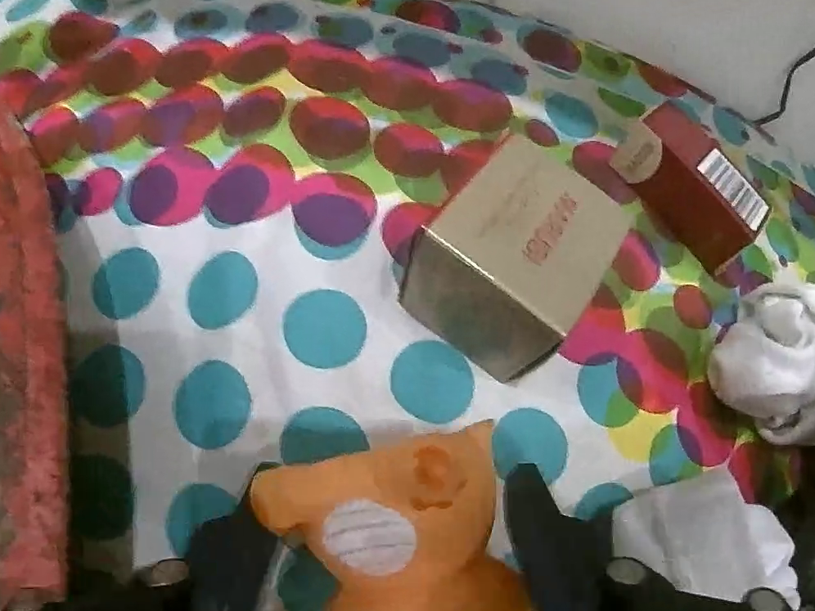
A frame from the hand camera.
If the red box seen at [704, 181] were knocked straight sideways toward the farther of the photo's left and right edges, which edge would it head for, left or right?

Left.

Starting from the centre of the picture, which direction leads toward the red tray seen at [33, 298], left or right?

Left.

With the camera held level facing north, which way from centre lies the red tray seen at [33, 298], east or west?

West.

